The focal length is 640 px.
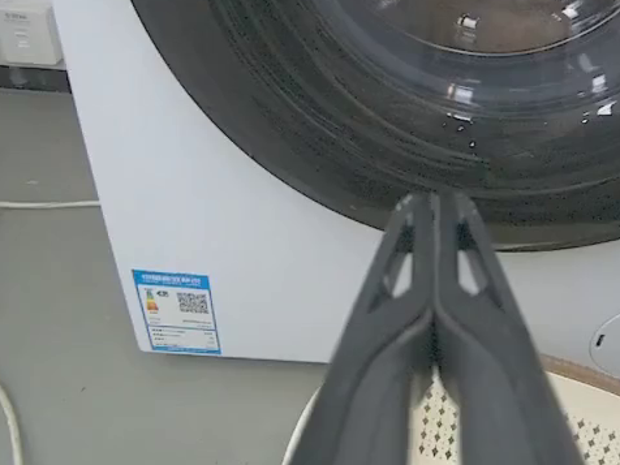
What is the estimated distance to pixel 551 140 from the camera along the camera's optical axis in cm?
42.4

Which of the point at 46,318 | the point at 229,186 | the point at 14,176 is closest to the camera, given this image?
the point at 229,186

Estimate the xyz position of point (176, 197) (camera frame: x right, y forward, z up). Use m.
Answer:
(-0.107, 0.554, 0.030)

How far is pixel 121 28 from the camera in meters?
0.46

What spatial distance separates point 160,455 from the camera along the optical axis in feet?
2.10

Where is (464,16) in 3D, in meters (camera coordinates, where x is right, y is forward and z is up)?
(0.112, 0.450, 0.160)

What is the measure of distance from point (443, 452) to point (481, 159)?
0.28 m

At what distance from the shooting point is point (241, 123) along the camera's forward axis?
45.3 centimetres

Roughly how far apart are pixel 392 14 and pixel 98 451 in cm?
47.7

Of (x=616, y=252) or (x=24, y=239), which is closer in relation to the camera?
(x=616, y=252)

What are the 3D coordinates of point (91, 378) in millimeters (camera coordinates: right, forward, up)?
(-215, 711, -146)

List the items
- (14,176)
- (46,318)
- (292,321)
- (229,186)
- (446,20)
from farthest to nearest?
(14,176)
(46,318)
(292,321)
(229,186)
(446,20)

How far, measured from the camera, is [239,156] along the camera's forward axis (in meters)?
0.52

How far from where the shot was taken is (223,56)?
16.83 inches

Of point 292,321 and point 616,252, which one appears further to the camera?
point 292,321

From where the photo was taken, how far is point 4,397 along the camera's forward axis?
69.7cm

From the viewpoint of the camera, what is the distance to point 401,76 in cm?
46.7

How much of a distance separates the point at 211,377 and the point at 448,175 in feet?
1.21

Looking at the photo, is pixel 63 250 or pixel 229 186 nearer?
pixel 229 186

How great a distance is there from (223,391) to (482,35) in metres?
0.44

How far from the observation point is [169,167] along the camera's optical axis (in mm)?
535

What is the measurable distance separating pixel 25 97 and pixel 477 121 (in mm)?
959

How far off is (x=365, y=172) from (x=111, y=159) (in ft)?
0.69
